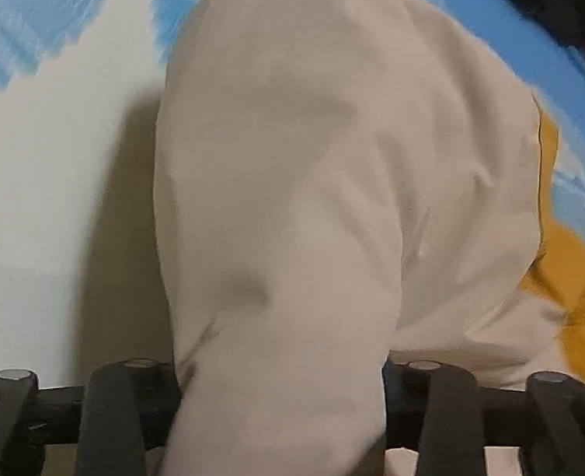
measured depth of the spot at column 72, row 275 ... 193 mm
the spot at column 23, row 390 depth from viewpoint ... 89 mm
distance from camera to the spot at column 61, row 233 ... 195 mm
